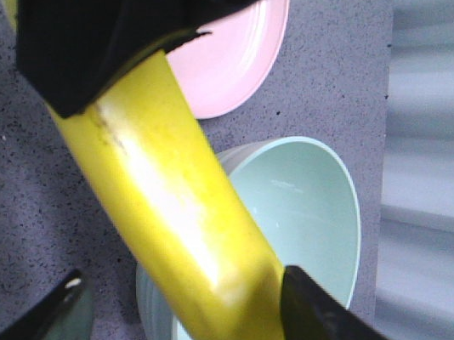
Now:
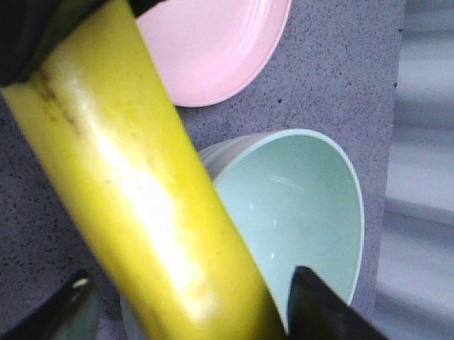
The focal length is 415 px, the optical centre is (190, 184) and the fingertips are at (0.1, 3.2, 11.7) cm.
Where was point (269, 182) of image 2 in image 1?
[271, 187]
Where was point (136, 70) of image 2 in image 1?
[169, 99]
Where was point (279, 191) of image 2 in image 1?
[280, 196]
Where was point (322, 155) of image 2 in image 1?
[320, 162]
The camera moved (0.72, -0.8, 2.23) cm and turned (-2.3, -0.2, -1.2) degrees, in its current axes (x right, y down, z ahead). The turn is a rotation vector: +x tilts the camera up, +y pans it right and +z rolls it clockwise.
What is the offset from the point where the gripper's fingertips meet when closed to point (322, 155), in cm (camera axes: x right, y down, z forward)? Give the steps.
Match in image 1: (320, 162)
Lens distortion: small
Without the rotation = (320, 162) rotated by (2.3, 0.2, 1.2) degrees = (323, 148)
Disparity in y = 148 − 155 = -7 px, too small to triangulate
Estimated depth ≈ 28.9 cm
Right of the camera = (x − centre x) × depth ÷ focal length = (322 − 190) × 28.9 ÷ 415 = 9.2 cm
Down from the camera = (y − centre y) × depth ÷ focal length = (155 − 184) × 28.9 ÷ 415 = -2.0 cm
From the fingertips = (right, down, depth) − fingertips = (9.2, -2.0, 28.9) − (0.1, 3.2, 11.7) = (9.1, -5.2, 17.2) cm
Would the fingertips close on that exact spot? no
